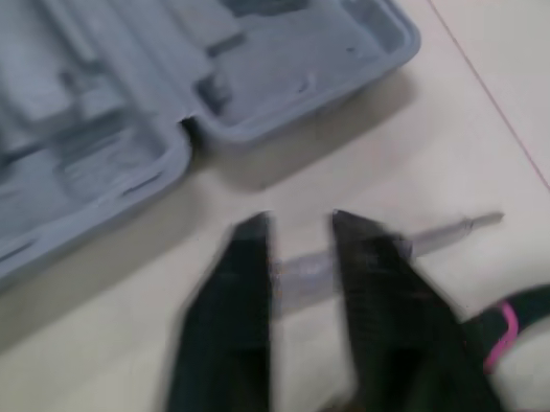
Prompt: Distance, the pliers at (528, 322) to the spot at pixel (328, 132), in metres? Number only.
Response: 0.109

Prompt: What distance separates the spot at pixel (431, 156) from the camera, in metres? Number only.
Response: 0.197

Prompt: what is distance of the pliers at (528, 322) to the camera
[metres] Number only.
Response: 0.158

